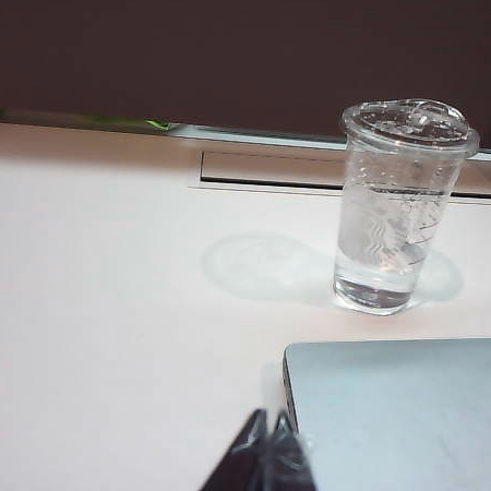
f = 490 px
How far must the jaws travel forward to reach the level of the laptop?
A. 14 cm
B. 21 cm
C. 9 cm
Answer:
A.
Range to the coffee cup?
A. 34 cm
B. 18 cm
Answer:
A.
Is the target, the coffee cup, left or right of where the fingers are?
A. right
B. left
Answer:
A.
